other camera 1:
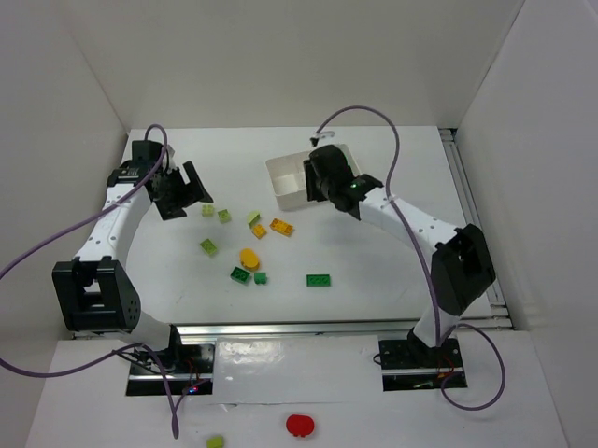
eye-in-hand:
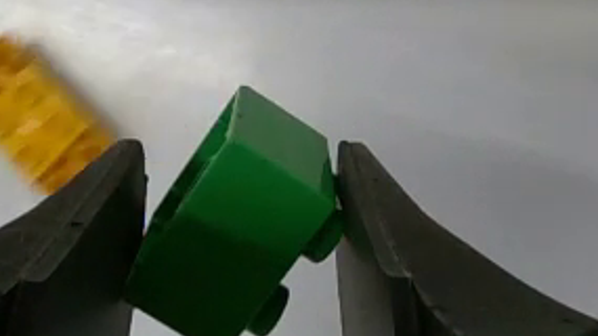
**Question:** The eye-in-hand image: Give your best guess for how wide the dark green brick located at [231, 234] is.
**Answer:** 4.0 cm

